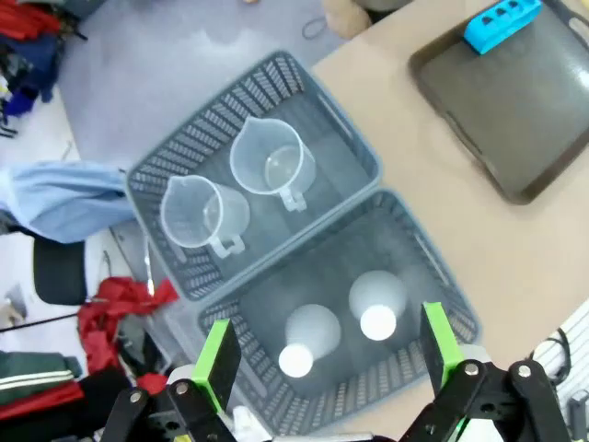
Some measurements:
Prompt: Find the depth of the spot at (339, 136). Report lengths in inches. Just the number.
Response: 19.6

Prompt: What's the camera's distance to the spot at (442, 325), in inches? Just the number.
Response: 4.7

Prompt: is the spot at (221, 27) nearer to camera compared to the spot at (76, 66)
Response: Yes.

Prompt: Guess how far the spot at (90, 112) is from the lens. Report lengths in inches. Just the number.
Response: 70.0

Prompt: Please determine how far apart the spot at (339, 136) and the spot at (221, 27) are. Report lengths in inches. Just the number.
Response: 59.2

